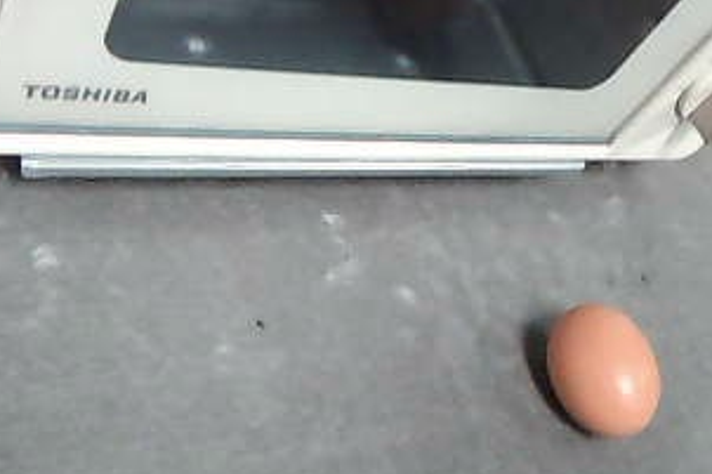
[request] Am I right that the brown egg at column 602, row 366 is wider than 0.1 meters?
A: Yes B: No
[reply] B: No
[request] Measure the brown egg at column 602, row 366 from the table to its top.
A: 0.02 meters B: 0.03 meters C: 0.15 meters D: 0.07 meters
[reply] B: 0.03 meters
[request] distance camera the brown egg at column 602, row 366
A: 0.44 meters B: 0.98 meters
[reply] A: 0.44 meters
